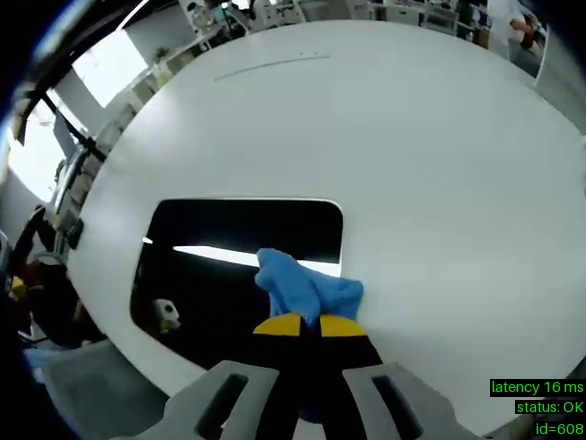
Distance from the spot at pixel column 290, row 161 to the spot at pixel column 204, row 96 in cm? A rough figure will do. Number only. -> 32
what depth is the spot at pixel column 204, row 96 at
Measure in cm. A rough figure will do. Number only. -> 35
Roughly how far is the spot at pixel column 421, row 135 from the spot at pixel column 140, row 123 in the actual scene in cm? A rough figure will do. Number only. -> 73
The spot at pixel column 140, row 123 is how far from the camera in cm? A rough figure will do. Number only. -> 45
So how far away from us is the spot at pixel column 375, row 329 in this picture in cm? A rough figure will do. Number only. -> 12
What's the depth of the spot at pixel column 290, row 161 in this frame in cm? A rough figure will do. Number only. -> 20
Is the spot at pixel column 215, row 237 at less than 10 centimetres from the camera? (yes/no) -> No
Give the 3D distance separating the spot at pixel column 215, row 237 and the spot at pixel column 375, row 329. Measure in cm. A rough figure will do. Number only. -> 15
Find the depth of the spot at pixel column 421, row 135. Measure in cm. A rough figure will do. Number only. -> 18
